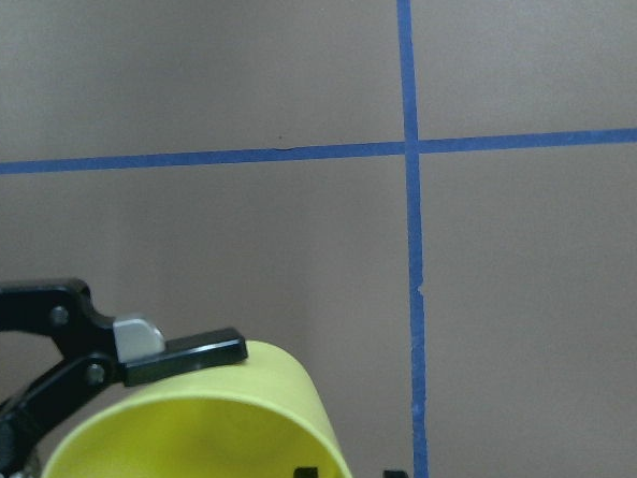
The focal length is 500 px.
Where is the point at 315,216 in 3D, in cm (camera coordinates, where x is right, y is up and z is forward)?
(-0.2, 1.7, 37.4)

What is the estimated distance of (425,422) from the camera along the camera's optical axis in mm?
349

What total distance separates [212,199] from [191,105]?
3.13 inches

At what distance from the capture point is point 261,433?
0.709 feet

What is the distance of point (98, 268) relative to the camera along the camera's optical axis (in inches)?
15.49

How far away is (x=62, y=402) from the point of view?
147 millimetres

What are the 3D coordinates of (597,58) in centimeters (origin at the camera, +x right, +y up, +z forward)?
(20.2, 13.1, 35.8)

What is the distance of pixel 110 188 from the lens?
0.399 m

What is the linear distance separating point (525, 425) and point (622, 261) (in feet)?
0.428

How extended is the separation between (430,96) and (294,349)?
0.703 feet

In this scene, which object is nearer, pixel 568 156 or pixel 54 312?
pixel 54 312

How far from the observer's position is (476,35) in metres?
0.371

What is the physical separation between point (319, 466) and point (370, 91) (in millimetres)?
277

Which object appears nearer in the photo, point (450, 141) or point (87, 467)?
point (87, 467)

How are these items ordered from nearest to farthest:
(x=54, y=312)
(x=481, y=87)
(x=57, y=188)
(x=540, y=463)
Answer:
(x=54, y=312) < (x=540, y=463) < (x=481, y=87) < (x=57, y=188)

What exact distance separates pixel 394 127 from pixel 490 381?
0.639 feet

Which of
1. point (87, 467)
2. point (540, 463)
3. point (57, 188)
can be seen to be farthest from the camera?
point (57, 188)

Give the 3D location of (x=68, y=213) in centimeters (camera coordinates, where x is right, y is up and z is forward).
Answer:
(-20.5, 2.1, 40.2)

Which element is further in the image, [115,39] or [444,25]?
[115,39]

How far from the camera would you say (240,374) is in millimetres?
166

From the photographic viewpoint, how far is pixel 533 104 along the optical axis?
1.184ft

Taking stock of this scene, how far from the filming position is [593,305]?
342 millimetres

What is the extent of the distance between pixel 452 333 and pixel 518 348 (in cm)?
4.5
